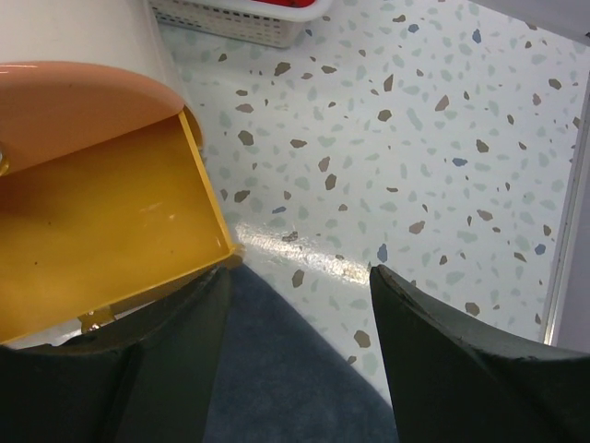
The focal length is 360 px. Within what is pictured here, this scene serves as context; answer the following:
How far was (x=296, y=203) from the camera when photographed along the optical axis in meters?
0.421

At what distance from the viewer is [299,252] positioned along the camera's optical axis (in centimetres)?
41.2

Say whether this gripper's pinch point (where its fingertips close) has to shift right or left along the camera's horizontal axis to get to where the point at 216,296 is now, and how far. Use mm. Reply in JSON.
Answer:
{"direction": "left", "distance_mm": 28}

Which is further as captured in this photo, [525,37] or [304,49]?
[525,37]

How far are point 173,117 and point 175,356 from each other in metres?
0.275

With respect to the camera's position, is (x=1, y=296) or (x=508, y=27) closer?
(x=1, y=296)

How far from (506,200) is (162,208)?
1.306 ft

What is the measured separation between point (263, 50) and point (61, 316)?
364 millimetres

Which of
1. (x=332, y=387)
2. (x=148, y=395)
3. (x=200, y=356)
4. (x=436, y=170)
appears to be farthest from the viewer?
(x=436, y=170)

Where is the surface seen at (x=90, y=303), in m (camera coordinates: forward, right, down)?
(0.288, -0.169, 0.061)

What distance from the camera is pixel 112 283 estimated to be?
0.292m

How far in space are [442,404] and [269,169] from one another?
0.373 m

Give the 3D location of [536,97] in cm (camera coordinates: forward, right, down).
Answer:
(47.6, 31.1, -17.2)

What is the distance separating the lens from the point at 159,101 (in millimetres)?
224

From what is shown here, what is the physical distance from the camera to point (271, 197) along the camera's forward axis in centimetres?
42.0

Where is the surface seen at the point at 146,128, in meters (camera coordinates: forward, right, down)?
(0.314, -0.136, -0.086)

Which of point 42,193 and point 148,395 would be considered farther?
point 42,193

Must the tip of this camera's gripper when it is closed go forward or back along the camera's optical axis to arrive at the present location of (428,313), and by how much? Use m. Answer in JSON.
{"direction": "back", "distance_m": 0.058}

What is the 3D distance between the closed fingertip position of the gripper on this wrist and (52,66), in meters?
0.155

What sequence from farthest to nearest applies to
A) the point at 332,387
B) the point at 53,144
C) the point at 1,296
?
the point at 332,387 → the point at 1,296 → the point at 53,144

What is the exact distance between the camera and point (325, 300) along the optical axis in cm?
40.6

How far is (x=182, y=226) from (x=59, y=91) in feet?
0.464

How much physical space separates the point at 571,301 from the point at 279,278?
1.169 feet

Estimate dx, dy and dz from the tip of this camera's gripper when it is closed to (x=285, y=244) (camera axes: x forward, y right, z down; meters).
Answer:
(0.262, -0.018, 0.001)

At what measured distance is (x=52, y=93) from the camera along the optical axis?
0.601 feet

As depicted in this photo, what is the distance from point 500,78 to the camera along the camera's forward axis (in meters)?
0.476

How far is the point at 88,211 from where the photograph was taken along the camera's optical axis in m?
0.301
